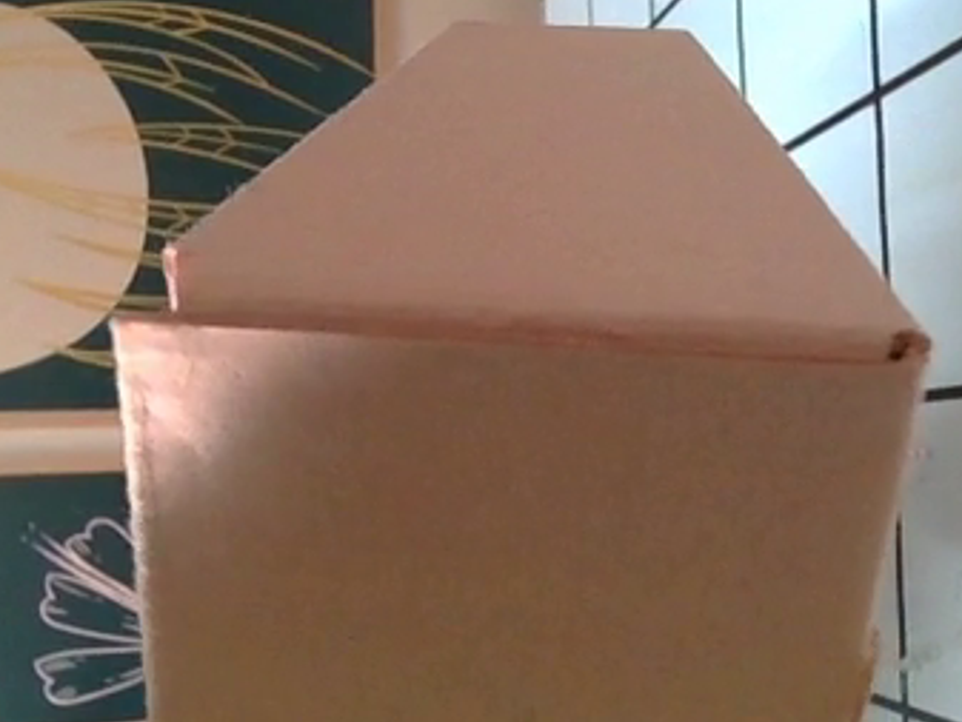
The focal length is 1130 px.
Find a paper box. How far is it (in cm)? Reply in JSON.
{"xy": [520, 403], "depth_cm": 5.8}
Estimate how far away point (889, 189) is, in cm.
36.3
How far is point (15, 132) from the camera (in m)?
0.769
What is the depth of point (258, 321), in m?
0.058
